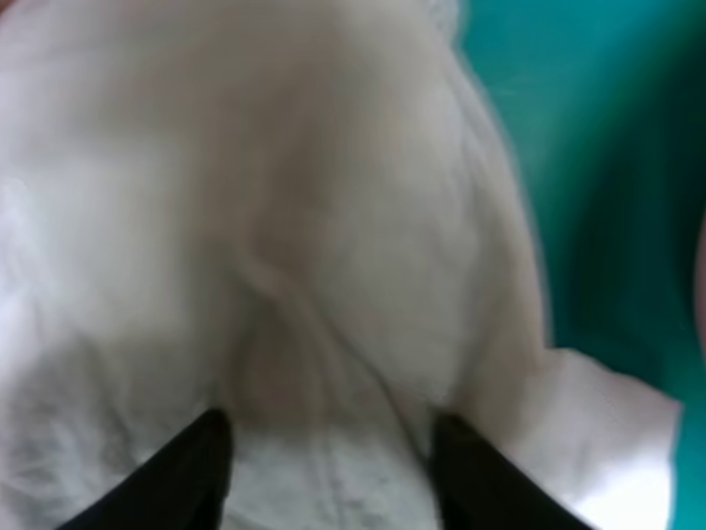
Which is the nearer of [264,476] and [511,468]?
[511,468]

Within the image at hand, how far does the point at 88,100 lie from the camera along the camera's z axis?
7.9 centimetres

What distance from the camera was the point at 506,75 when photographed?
0.08m

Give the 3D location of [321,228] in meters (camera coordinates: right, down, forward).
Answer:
(-0.006, -0.007, 0.087)

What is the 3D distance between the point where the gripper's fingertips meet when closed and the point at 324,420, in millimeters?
3

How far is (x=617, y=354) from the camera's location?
0.09 metres

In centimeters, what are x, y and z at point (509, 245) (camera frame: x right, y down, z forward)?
(2.9, -0.4, 8.8)

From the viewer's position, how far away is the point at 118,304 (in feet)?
0.29

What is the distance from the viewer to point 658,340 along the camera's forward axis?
0.307ft

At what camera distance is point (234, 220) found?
0.283 feet

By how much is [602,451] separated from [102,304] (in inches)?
3.95

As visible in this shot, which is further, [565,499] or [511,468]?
[565,499]

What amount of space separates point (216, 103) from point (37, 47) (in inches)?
1.23

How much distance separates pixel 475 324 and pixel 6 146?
0.09m

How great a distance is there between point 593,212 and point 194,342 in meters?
0.08

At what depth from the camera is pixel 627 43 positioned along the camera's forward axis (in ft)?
0.27

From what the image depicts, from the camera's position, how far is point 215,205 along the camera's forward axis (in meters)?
0.09

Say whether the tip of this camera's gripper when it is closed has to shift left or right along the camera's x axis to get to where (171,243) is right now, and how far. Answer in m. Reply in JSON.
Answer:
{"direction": "left", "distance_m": 0.029}

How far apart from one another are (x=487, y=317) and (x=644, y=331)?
3.1 cm

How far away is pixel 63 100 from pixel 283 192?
40 mm

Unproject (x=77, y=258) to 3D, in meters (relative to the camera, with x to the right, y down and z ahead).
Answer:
(-0.052, -0.001, 0.087)

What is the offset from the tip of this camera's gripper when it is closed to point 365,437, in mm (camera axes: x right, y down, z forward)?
(7, 1, 2)

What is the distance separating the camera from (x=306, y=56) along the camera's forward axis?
0.08 m
